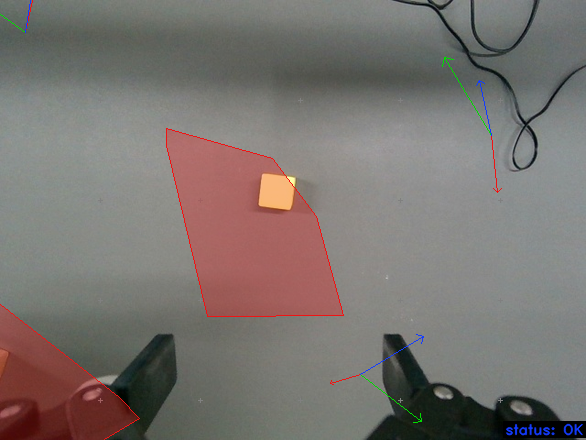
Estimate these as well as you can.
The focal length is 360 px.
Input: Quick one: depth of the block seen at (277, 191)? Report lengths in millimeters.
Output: 545
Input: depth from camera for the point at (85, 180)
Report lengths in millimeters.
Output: 602
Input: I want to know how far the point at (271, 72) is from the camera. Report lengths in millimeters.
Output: 571
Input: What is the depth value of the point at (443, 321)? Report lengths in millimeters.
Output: 602
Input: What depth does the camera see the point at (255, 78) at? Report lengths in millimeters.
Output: 573
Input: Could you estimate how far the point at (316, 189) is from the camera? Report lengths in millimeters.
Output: 588
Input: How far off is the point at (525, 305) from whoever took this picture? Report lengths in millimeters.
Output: 594
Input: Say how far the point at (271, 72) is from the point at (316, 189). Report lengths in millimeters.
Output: 203
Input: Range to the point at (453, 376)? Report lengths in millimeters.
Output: 612
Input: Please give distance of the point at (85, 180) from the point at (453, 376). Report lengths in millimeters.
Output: 721
